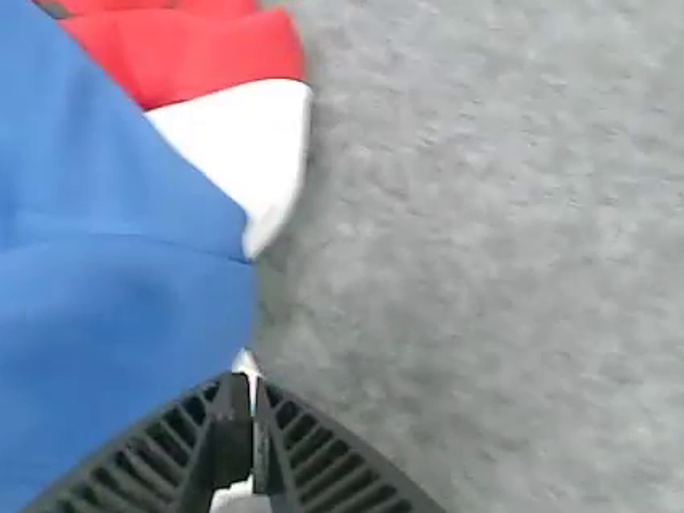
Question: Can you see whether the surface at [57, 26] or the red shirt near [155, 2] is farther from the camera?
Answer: the red shirt near [155, 2]

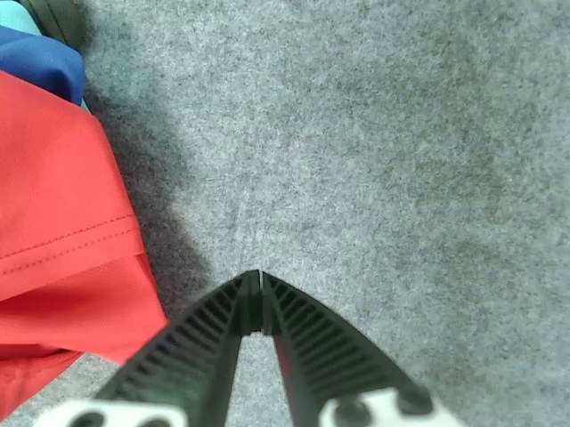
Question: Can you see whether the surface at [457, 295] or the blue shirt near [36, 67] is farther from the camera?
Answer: the surface at [457, 295]

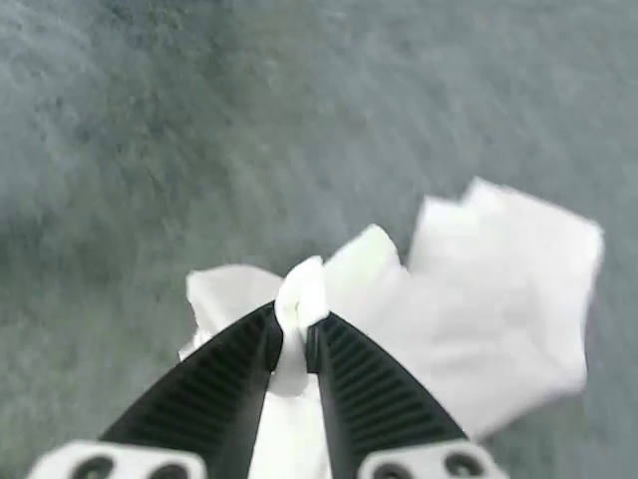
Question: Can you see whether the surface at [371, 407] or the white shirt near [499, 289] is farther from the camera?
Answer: the white shirt near [499, 289]

